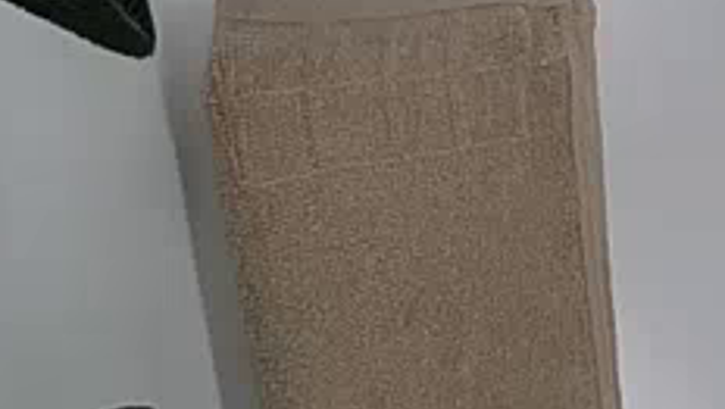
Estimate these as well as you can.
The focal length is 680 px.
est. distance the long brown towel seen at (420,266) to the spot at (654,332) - 137mm
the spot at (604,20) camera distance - 303mm
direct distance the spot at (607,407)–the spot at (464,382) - 82mm
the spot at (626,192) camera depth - 311mm
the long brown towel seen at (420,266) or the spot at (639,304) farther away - The spot at (639,304)
